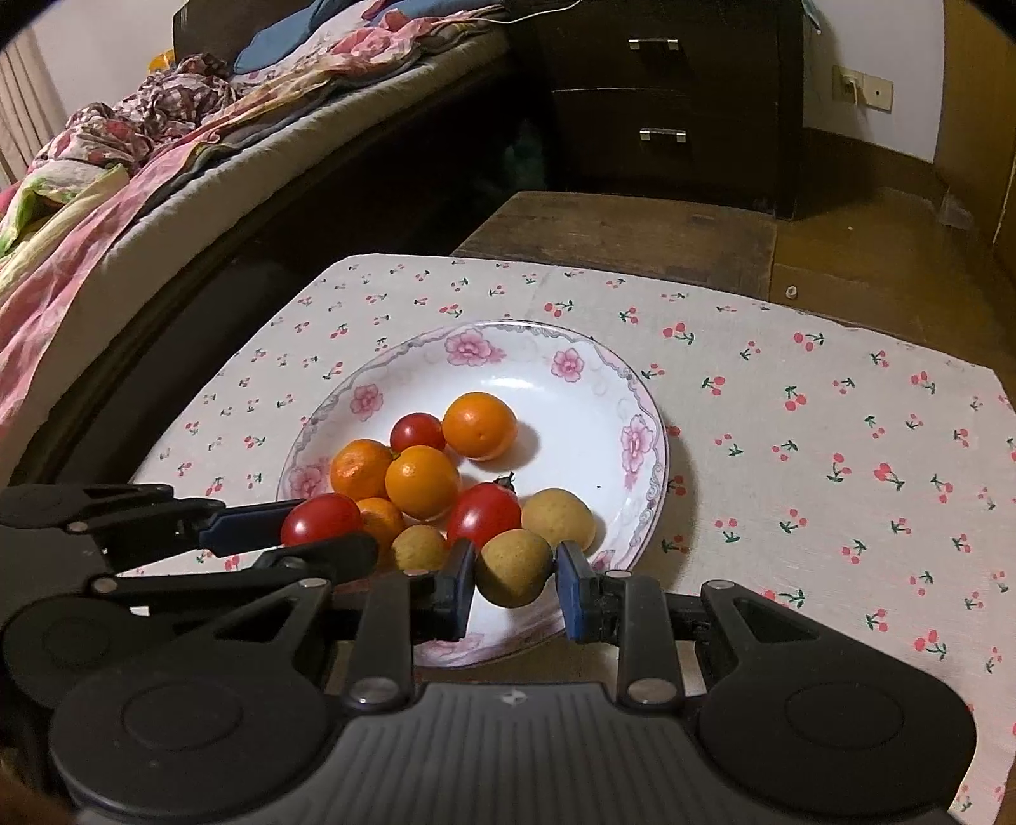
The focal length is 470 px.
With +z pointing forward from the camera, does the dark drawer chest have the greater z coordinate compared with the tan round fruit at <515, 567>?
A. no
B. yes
B
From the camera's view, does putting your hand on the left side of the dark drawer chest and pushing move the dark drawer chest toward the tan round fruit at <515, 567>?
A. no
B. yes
A
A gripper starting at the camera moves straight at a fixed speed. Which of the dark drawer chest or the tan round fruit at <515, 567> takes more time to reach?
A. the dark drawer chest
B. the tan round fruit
A
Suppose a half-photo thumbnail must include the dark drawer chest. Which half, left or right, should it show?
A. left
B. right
B
